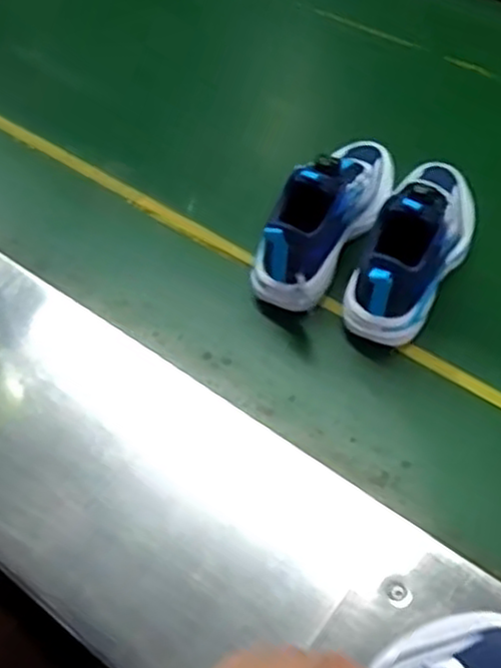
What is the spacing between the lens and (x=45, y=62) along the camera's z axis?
118.1 centimetres

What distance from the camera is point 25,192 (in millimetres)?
893

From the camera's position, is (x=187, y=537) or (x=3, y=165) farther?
(x=3, y=165)

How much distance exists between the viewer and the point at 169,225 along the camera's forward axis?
850mm

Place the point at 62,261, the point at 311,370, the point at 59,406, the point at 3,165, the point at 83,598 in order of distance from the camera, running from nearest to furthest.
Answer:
the point at 83,598
the point at 59,406
the point at 311,370
the point at 62,261
the point at 3,165

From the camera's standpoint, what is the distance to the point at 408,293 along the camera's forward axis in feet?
2.301

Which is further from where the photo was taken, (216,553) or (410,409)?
(410,409)

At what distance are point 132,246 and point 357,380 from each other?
0.308 m

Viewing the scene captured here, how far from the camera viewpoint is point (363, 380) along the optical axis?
2.379 ft

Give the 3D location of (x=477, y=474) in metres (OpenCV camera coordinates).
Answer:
(0.203, 0.127, 0.646)

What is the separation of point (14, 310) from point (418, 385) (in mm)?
428

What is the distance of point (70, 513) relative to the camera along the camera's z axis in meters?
0.597

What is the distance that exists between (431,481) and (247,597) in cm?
20.8

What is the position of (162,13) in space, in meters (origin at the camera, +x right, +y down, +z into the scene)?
(-0.161, -0.579, 1.321)

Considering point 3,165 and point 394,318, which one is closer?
point 394,318

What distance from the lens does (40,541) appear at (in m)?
0.586

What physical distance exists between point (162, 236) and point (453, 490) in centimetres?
43.2

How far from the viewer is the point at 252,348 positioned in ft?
2.449

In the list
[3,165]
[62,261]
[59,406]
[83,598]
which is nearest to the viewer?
[83,598]

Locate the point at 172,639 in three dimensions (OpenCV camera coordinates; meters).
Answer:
(-0.059, 0.231, 0.529)

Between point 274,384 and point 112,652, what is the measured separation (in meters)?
0.297

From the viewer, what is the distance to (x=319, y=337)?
0.757 meters

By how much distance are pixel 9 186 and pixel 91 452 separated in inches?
16.83
